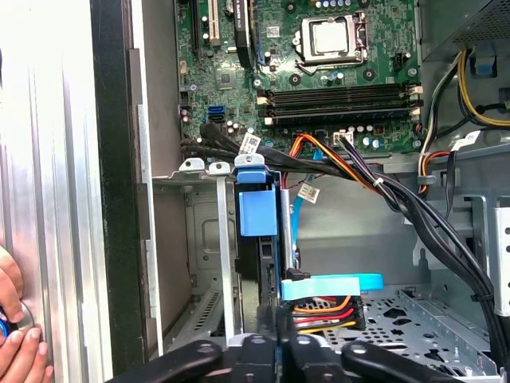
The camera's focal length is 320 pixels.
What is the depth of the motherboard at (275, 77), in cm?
32.8
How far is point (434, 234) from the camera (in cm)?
22.0
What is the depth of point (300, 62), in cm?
32.3
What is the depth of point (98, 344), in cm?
35.5
